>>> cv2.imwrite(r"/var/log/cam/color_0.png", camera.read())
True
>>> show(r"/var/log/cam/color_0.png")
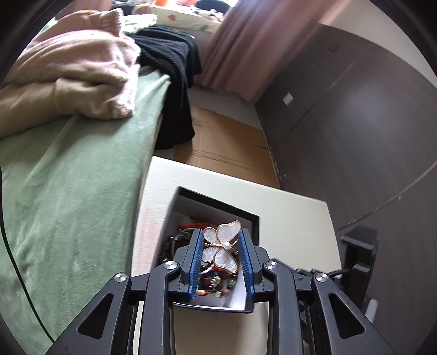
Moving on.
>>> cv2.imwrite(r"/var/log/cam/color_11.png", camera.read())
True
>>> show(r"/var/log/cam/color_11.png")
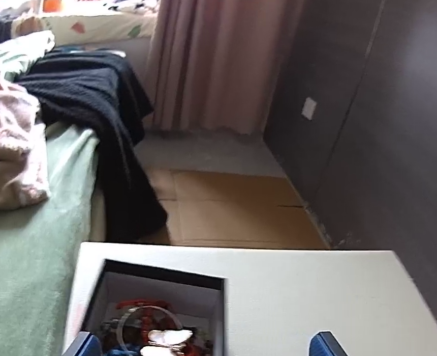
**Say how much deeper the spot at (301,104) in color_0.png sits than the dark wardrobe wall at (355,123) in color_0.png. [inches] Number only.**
14.1

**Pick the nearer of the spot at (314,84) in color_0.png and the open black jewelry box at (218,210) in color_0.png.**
open black jewelry box at (218,210) in color_0.png

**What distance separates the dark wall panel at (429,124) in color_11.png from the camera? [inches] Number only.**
27.2

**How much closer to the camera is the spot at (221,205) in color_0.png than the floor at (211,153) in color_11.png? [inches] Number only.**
52.7

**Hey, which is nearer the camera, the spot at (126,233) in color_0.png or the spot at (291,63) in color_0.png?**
spot at (126,233) in color_0.png

